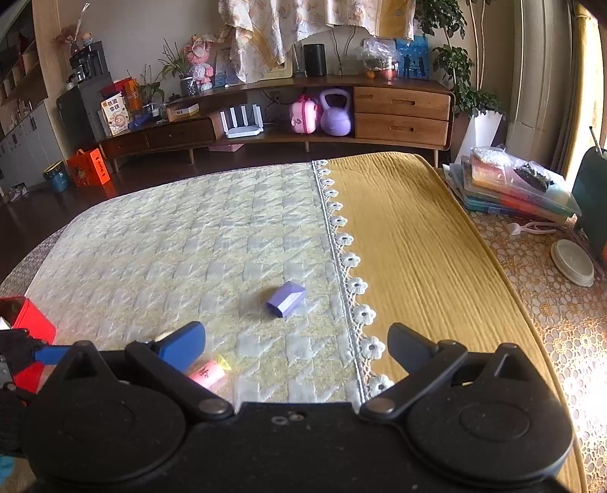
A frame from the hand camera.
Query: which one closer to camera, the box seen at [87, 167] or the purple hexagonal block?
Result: The purple hexagonal block.
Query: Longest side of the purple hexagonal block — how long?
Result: ~4 centimetres.
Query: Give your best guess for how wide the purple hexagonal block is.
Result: ~2 centimetres.
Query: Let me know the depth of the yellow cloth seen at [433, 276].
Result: ~27 centimetres.
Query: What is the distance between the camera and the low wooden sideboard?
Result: ~123 centimetres.
